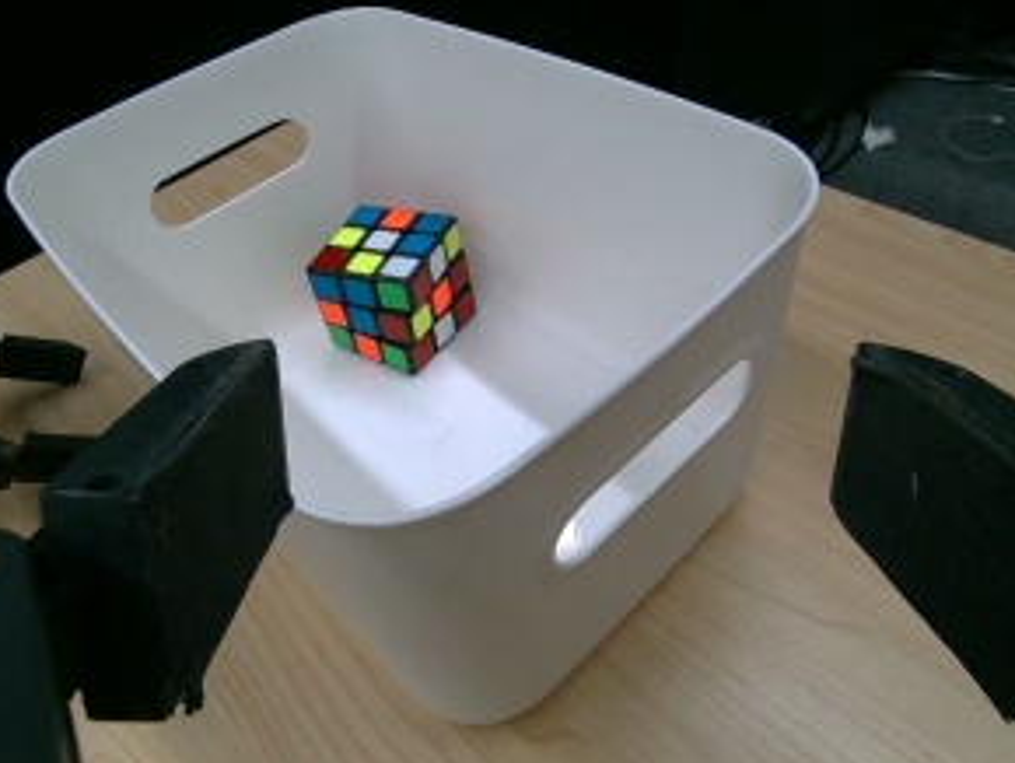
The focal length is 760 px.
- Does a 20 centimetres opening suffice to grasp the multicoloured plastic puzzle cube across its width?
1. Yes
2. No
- 1.
